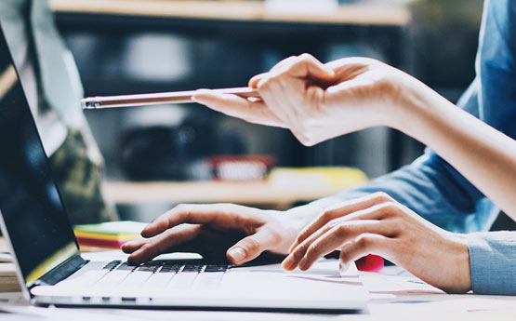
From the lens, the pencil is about six hundred sixty-seven millimetres away.
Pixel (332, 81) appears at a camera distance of six hundred eighty-one millimetres.
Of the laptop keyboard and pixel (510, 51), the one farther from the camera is pixel (510, 51).
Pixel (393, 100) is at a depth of six hundred seventy-seven millimetres.
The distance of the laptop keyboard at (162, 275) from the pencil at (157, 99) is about one hundred forty-six millimetres.
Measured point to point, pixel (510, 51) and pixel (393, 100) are three hundred thirty-one millimetres apart.
